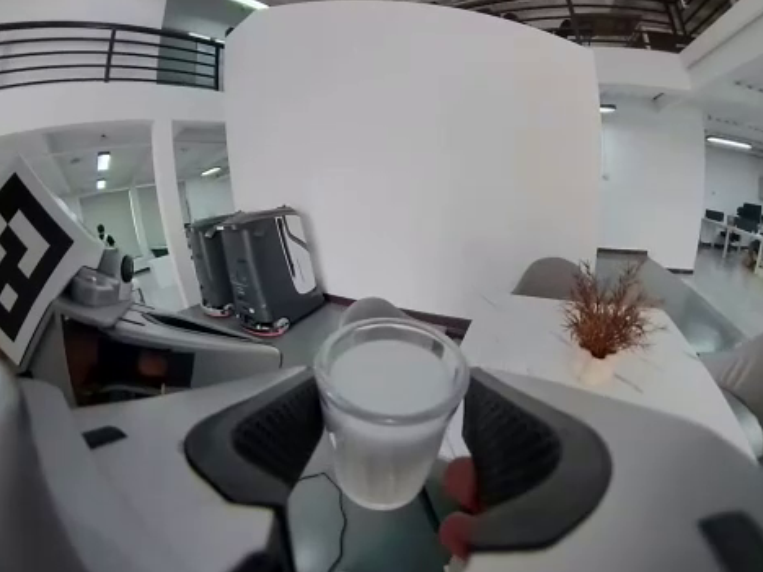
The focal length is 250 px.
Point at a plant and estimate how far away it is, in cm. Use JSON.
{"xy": [605, 316], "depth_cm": 38.3}
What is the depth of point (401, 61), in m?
1.631
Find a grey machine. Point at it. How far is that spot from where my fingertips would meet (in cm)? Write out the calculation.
Where the fingertips would meet: at (373, 367), depth ≈ 10.7 cm
Grey machine: at (276, 287), depth ≈ 200.6 cm
Forward = object depth − fingertip depth = 200.6 − 10.7 = 189.9 cm
Right of the fingertips ≈ -96.4 cm
Down from the fingertips ≈ 26.2 cm
Straight-line distance = √(forward² + right² + down²) = √(189.9² + (-96.4)² + 26.2²) = 214.6 cm
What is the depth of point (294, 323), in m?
2.189
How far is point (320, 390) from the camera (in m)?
0.079
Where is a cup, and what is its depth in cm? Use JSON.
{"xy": [392, 377], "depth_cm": 8.3}
